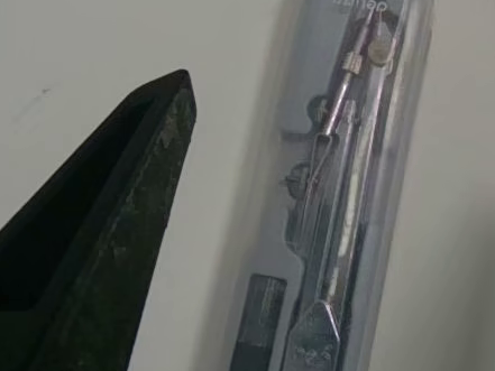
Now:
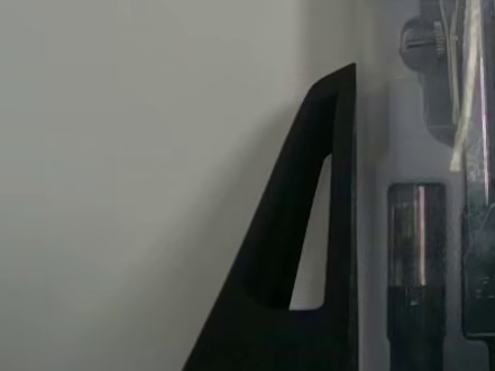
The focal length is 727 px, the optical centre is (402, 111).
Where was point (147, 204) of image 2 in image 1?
hidden
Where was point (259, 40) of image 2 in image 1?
[189, 180]
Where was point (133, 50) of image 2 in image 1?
hidden
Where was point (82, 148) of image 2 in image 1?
hidden
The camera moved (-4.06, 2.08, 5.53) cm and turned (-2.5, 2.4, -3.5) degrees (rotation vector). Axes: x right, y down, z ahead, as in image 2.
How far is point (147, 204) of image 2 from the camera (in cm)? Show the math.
Match in image 1: hidden, so can't triangulate
Depth ~ 14.0 cm
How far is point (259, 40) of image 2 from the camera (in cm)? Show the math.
Match in image 1: (189, 180)
Lens distortion: small
Corrected for the turn = (189, 180) rotated by (2.5, -2.4, 3.5) degrees = (153, 135)
Shift in x = 153 - 259 = -106 px
Pixels from centre = 153 - 402 = -249 px
Depth = (focal length * move right - pixels from centre * move ahead) / shift = (727 * (-4.06) - (-249) * 5.53) / (-106) = (-2951.62 - (-1376.97)) / (-106) = -1574.65 / (-106) = 14.9 cm
